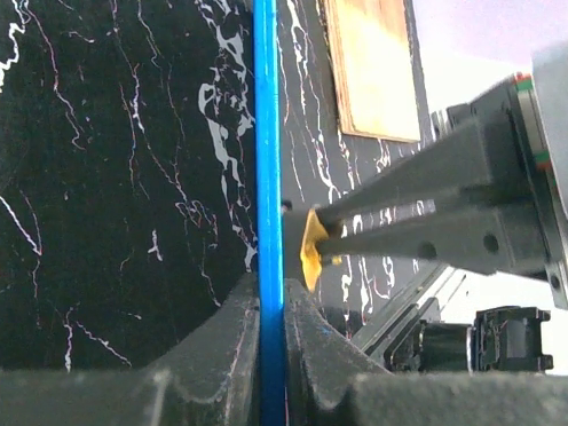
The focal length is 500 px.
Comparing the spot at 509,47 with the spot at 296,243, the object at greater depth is the spot at 509,47.
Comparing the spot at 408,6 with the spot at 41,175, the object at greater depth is the spot at 408,6.
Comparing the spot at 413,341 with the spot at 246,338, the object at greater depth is the spot at 413,341.
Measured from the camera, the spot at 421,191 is 19 centimetres away.
